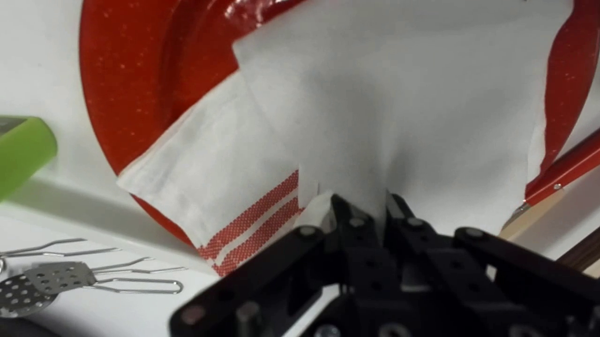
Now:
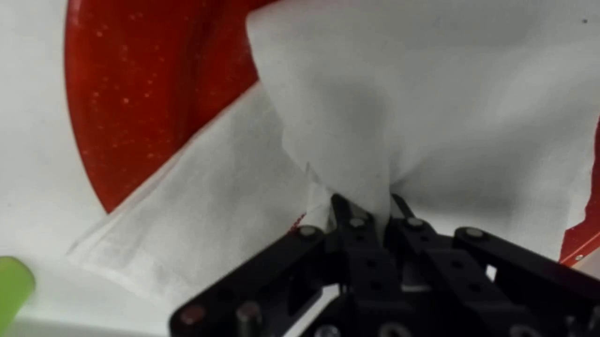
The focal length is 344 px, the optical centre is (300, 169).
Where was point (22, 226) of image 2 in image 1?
[50, 89]
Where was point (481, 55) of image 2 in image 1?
out of view
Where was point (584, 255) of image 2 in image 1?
[564, 184]
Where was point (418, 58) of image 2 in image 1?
out of view
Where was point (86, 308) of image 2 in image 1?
[99, 182]
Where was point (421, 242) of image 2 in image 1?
on the gripper
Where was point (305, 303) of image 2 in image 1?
on the gripper
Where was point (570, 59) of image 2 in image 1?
out of view
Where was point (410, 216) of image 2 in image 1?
on the gripper
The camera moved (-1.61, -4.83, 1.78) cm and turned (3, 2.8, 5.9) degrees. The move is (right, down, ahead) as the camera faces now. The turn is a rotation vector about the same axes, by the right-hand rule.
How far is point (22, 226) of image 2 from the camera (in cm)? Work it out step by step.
Match in image 1: (50, 89)
Lens distortion: small
Corrected for the turn = (50, 89) rotated by (-3, -2.8, -5.9) degrees = (20, 133)
Parallax in y = 133 - 226 = -93 px
Pixels from centre = 133 - 169 = -36 px
Depth = (focal length * move down - pixels from centre * move ahead) / parallax = (344 * (-4.83) - (-36) * 1.78) / (-93) = (-1661.52 - (-64.08)) / (-93) = -1597.44 / (-93) = 17.2 cm
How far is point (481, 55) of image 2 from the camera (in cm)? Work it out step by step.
Match in image 1: out of view, so can't triangulate
Depth ~ 15.3 cm
